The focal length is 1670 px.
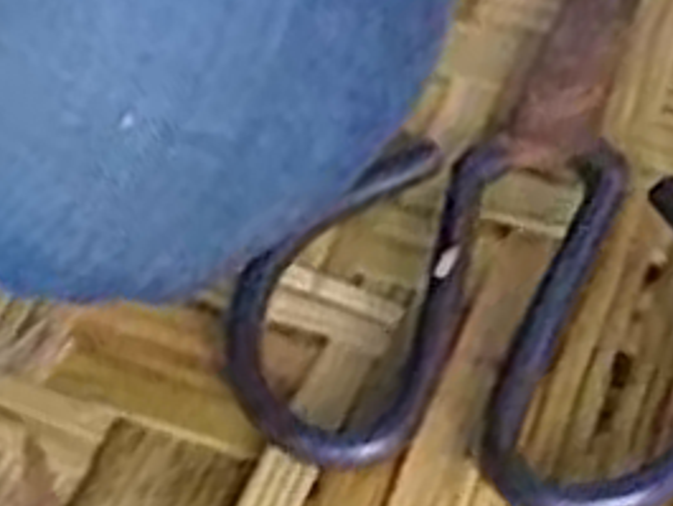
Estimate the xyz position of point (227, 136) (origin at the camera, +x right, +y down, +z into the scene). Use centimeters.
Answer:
(-1.9, -2.0, 29.3)

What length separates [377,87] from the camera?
0.317 m

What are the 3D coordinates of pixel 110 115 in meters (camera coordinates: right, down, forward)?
(-0.038, -0.023, 0.281)

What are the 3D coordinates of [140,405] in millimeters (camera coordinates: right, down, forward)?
(-42, 32, 353)

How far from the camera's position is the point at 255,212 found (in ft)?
1.029

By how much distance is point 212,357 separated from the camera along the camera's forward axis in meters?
0.361

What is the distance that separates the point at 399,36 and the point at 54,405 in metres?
0.108

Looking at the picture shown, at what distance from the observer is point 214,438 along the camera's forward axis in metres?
0.345

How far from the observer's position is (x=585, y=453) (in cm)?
33.7

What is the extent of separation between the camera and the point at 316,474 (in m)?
0.334

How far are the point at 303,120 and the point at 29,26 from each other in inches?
2.07

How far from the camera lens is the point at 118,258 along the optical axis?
0.303 metres

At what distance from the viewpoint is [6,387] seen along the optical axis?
1.167ft

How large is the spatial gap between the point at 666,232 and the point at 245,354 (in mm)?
99

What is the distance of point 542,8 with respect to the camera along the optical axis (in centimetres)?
42.7
